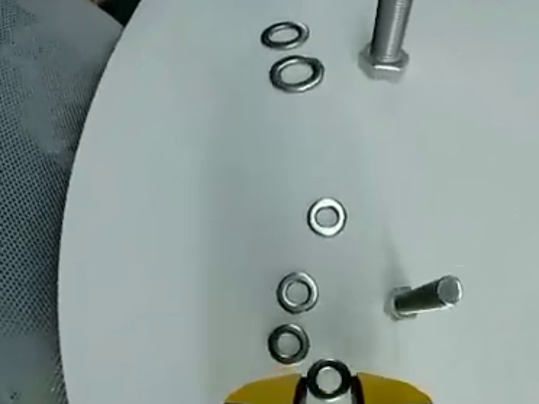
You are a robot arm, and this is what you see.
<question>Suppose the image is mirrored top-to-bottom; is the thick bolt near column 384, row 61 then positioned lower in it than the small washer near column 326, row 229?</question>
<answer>yes</answer>
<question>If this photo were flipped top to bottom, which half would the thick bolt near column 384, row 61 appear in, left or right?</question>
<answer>right</answer>
